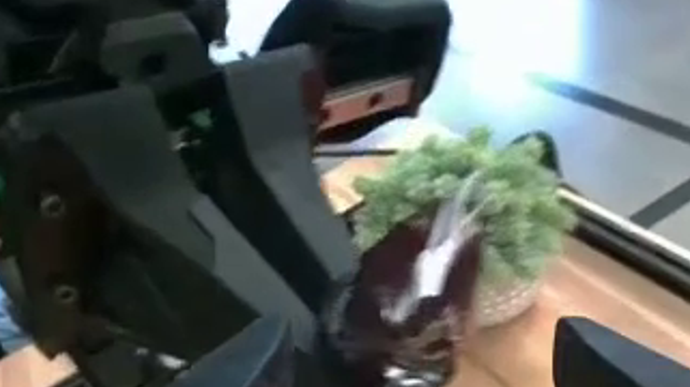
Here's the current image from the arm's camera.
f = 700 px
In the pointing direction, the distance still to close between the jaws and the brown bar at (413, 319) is 0.6 centimeters.
